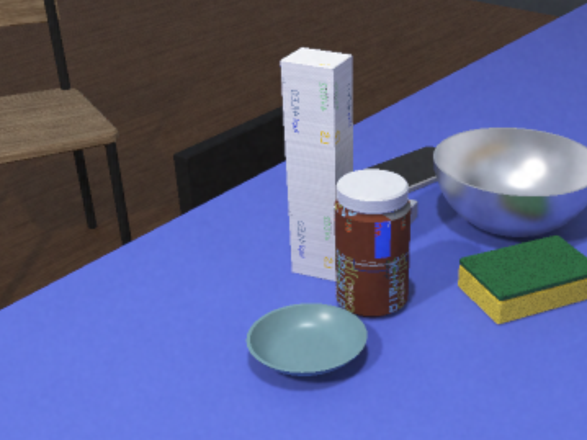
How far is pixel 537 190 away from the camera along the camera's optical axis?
929mm

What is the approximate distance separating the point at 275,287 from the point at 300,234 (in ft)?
0.175

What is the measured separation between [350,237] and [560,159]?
335 millimetres

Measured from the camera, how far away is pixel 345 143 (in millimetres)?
759

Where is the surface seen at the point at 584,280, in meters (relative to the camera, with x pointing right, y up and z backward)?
(0.261, -0.053, -0.740)

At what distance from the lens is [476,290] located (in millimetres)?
748

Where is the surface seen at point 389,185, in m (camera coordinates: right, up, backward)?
(0.079, 0.029, -0.709)

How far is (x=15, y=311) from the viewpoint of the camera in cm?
78.1

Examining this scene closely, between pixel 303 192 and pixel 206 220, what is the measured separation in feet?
0.587

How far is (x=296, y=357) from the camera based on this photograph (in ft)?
2.276

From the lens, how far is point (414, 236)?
87.4cm

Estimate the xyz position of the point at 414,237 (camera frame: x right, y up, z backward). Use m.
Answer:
(0.123, -0.018, -0.871)

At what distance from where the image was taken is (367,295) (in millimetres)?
728

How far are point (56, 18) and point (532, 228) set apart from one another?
2080 mm

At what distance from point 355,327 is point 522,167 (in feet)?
1.141

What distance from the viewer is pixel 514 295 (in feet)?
2.344

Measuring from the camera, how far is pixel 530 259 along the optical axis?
2.503ft
